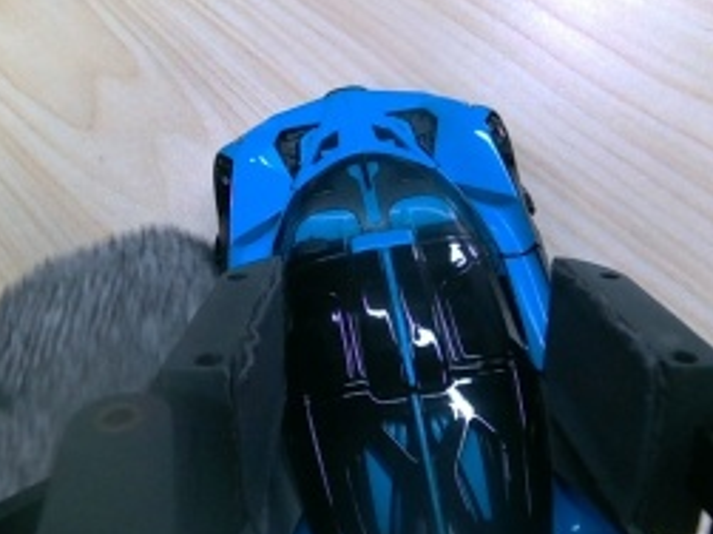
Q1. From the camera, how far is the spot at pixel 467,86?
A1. approximately 18.0 cm

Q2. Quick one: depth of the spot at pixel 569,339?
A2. approximately 8.6 cm

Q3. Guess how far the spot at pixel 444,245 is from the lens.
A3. approximately 9.4 cm

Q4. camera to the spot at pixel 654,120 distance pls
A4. approximately 16.7 cm

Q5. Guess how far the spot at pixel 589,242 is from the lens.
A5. approximately 14.8 cm

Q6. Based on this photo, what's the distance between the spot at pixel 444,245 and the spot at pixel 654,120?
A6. approximately 10.7 cm

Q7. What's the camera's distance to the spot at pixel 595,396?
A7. approximately 7.9 cm

